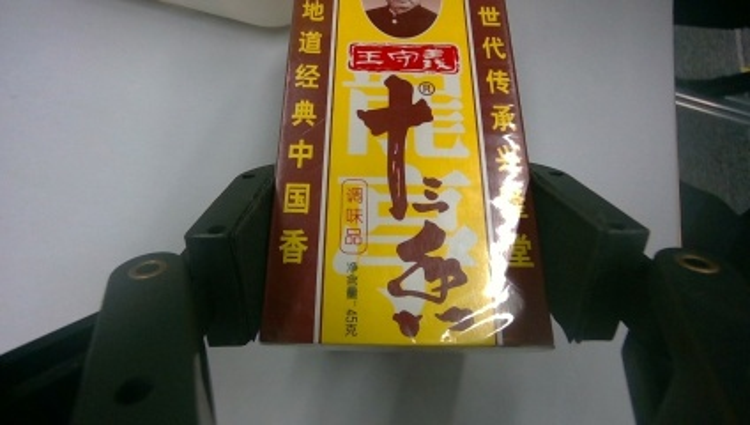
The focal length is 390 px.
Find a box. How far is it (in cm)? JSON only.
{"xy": [404, 262], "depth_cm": 7.4}
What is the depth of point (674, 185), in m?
0.146
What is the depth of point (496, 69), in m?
0.091
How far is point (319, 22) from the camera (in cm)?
9.4
